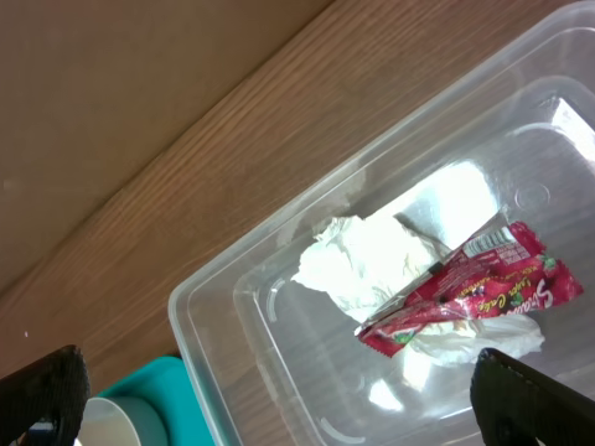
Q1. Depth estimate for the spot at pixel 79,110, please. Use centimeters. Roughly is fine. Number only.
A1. 34

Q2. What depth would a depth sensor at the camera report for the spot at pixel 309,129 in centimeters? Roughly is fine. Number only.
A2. 37

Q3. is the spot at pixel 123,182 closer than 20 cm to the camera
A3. Nope

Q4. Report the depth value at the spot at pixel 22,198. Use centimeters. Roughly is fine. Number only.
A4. 41

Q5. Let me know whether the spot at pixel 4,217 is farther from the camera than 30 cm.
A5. Yep

